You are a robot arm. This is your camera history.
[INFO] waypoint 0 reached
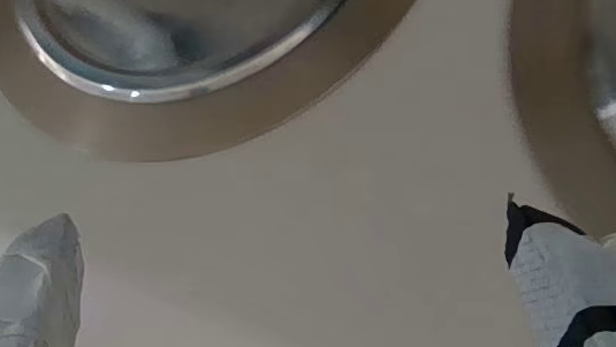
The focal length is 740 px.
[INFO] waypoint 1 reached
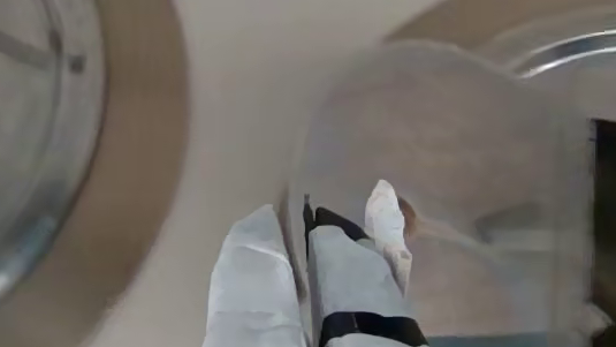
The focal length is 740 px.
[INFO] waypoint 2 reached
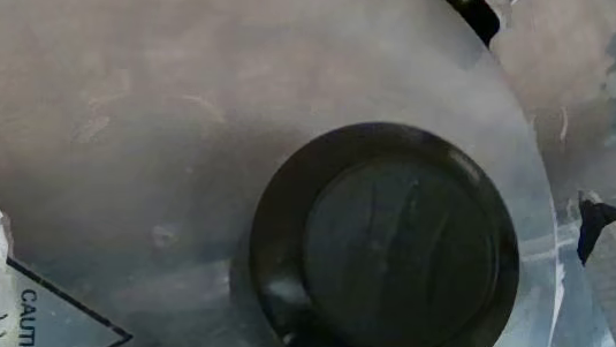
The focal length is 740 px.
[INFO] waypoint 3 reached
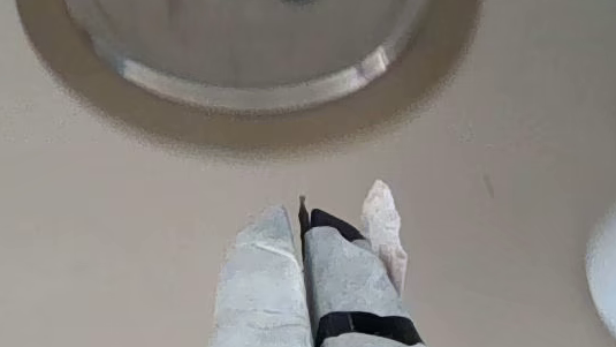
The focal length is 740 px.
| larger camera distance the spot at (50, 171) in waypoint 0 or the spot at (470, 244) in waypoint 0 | The spot at (50, 171) in waypoint 0 |
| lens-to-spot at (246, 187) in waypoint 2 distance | 136 mm |
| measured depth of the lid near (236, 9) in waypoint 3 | 494 mm |
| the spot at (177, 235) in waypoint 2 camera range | 133 mm |
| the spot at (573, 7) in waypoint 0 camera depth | 372 mm |
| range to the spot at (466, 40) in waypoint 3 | 506 mm |
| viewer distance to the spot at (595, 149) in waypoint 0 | 344 mm |
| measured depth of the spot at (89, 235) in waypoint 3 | 406 mm |
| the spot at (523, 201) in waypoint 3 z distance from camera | 451 mm |
